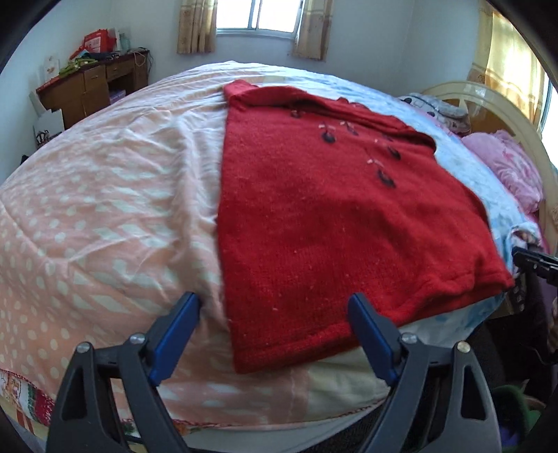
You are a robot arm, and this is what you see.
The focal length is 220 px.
<question>Determine whether the surface at (214,270) is positioned farther from the camera than the surface at (260,215).
[a] No [b] Yes</question>
<answer>a</answer>
<question>Figure out whether the red knitted sweater located at (335,223) or the surface at (262,366) is nearer the camera.
[a] the red knitted sweater located at (335,223) [b] the surface at (262,366)</question>
<answer>b</answer>
<question>Is it the surface at (163,264) or the surface at (272,196) that's closer to the camera?
[a] the surface at (272,196) [b] the surface at (163,264)</question>
<answer>b</answer>
<question>How far back from the lens is the pink-and-blue dotted bedspread located at (105,209)?
[a] 5.9 centimetres [b] 11.8 centimetres [c] 8.4 centimetres [d] 16.5 centimetres</question>
<answer>b</answer>
<question>Check which of the surface at (292,324) and the surface at (317,86) is farther from the camera.
[a] the surface at (292,324) [b] the surface at (317,86)</question>
<answer>b</answer>
<question>Please give distance of the pink-and-blue dotted bedspread located at (105,209) from the surface at (272,196).
[a] 57.2 centimetres [b] 26.7 centimetres [c] 12.4 centimetres</question>
<answer>c</answer>
